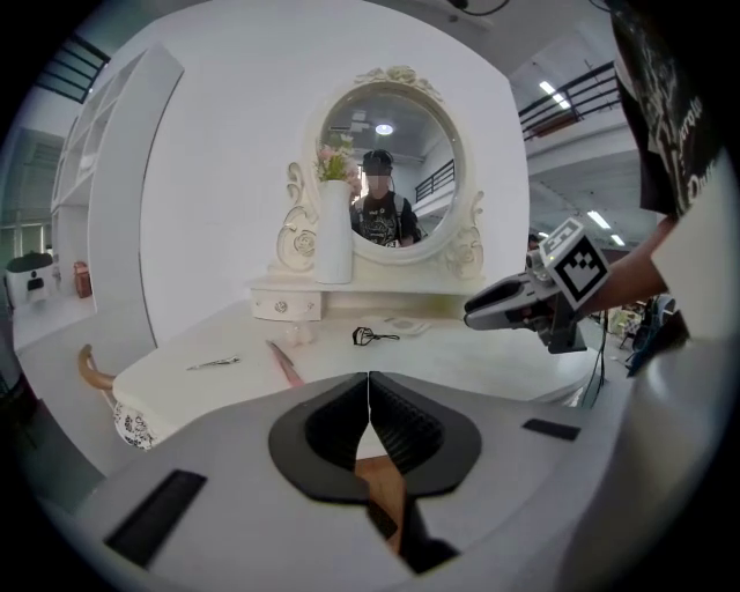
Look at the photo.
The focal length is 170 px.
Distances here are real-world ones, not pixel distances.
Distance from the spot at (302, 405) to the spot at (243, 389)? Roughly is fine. 17 cm
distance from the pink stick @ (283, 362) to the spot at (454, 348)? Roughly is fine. 31 cm
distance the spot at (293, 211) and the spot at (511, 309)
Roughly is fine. 52 cm
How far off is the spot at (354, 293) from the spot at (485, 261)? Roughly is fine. 48 cm
